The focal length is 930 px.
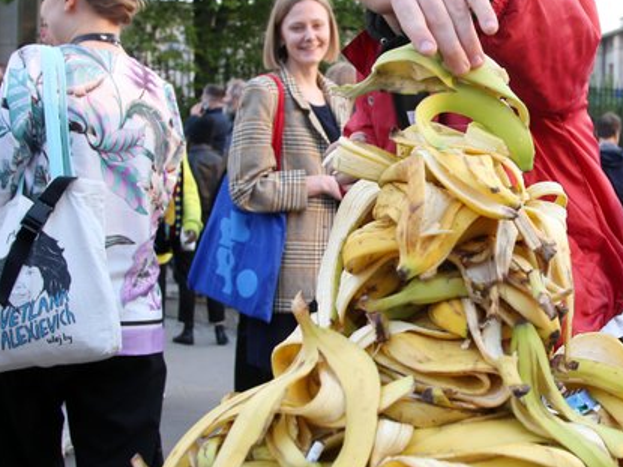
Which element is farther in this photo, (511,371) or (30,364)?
(30,364)

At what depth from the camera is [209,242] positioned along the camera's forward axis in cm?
401

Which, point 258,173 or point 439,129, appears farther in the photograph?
point 258,173

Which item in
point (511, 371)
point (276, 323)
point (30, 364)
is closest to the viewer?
point (511, 371)

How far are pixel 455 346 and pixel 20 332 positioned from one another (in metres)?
1.41

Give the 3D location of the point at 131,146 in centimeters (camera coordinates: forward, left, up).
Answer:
(275, 51, 25)

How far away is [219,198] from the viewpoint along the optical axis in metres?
4.00

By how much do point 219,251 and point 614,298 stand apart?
2.32 metres

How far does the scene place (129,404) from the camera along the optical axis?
272cm

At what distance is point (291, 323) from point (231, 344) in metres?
4.78

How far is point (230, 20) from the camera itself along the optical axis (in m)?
19.7

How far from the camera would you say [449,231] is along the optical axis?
1381mm

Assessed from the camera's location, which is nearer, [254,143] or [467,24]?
[467,24]

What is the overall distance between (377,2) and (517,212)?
0.65 meters

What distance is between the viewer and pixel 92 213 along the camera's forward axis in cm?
257

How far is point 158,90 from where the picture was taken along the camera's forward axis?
2.94m

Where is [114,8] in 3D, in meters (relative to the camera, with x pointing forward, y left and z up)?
(2.94, 0.59, 0.69)

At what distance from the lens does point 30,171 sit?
263 centimetres

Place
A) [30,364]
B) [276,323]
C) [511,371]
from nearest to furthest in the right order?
1. [511,371]
2. [30,364]
3. [276,323]

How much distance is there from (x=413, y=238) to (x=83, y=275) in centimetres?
135

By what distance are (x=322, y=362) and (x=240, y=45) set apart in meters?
18.9

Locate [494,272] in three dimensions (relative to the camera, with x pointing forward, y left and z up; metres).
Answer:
(1.40, -0.28, -0.06)

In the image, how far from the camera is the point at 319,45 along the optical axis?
158 inches
